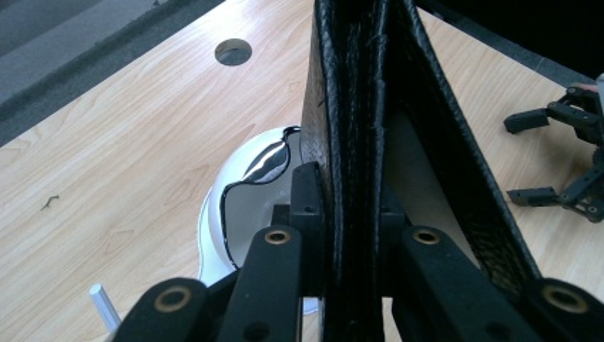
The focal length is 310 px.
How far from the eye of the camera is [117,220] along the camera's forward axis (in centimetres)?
31.2

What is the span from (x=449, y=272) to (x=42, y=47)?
5.590 feet

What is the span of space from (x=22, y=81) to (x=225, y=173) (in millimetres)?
1448

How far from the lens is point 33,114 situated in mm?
1119

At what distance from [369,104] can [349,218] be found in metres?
0.028

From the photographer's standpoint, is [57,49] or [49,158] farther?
[57,49]

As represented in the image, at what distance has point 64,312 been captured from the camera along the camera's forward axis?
275mm

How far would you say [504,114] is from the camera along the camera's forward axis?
380 mm

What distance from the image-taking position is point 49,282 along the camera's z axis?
0.286 meters

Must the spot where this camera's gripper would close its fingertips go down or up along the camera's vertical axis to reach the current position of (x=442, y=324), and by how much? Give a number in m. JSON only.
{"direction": "down", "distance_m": 0.019}

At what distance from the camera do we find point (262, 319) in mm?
52

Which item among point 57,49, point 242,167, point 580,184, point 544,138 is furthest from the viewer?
point 57,49

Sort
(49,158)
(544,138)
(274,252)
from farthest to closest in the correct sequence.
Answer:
(544,138) > (49,158) > (274,252)

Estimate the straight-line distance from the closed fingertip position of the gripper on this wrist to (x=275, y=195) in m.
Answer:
0.104

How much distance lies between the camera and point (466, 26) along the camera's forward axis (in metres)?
1.251

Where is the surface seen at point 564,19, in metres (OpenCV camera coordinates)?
(0.875, -0.507, 1.024)

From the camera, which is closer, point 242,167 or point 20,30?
point 242,167

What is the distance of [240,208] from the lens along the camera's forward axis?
210 mm

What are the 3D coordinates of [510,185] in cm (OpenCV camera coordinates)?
(23.0, 1.6, 34.0)

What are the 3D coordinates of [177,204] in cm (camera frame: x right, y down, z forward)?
(-13.0, 3.5, 32.1)

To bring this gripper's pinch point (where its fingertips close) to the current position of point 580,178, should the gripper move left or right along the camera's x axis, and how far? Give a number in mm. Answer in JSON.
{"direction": "right", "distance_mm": 250}

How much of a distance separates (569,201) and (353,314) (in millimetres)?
311

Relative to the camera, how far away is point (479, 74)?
406mm

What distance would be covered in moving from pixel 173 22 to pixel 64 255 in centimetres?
131.8

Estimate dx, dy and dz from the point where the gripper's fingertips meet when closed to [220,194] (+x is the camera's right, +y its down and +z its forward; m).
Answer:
(-0.066, 0.008, 0.097)

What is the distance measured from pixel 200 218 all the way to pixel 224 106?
0.467 ft
